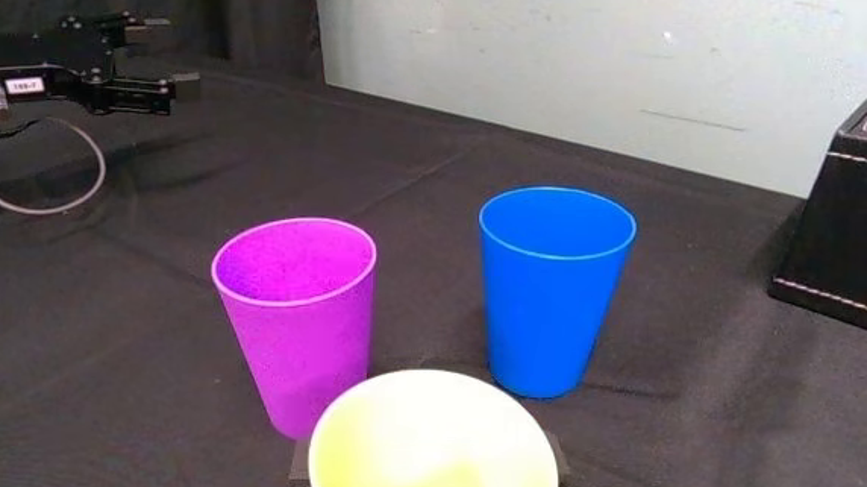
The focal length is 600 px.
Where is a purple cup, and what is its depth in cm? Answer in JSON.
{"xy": [293, 278], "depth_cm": 26.8}
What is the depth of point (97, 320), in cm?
34.0
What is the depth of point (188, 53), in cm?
86.5
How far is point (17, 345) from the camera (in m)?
0.324
